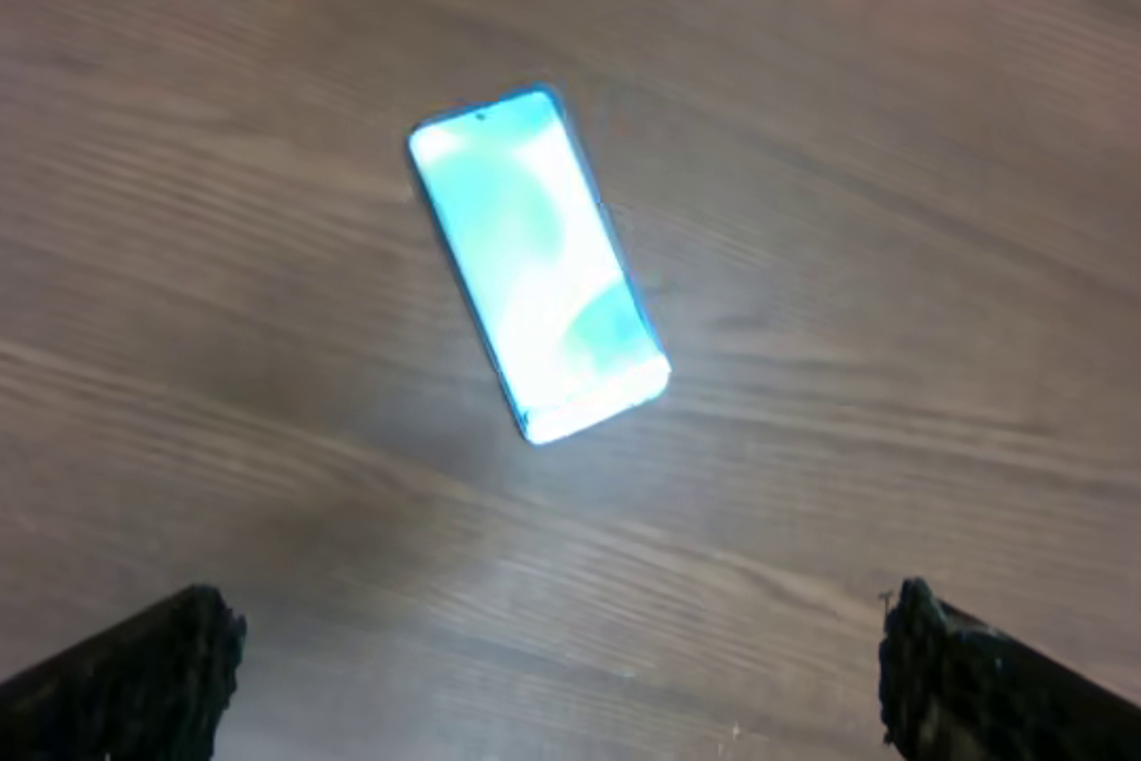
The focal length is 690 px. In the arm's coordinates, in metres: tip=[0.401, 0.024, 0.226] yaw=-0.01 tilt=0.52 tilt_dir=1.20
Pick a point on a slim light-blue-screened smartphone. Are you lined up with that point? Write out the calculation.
Slim light-blue-screened smartphone: at (573, 347)
Where the gripper would land: (467, 466)
Error right in the picture ≈ 0.048 m
Error up in the picture ≈ 0.056 m
Picture right, in the arm's axes = (cos(yaw), sin(yaw)) = (cos(-0.01), sin(-0.01)) = (1.000, -0.010)
Picture up, in the arm's axes = (-sin(yaw), cos(yaw)) = (0.010, 1.000)
Move = error right * picture right + error up * picture up = 0.048 * (1.000, -0.010) + 0.056 * (0.010, 1.000) = (0.049, 0.056) m
Target = tip + move = (0.401, 0.024) + (0.049, 0.056) = (0.450, 0.080) m
Length of the move = sqrt(0.049^2 + 0.056^2) = 0.074 m
Lined up (within 0.02 m)? 0.074 >= 0.02, so no
